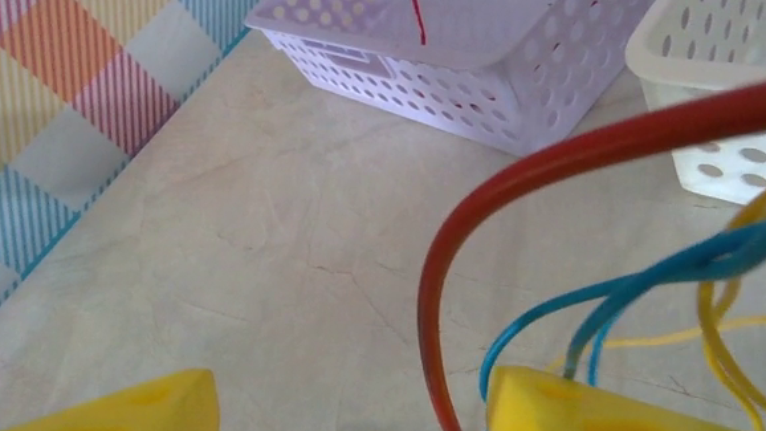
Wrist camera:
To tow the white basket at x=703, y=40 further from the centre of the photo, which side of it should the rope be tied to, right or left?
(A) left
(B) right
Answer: B
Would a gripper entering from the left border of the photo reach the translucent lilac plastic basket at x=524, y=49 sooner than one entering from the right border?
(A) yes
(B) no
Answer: B
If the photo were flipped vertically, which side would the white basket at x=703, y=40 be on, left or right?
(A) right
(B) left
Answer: A
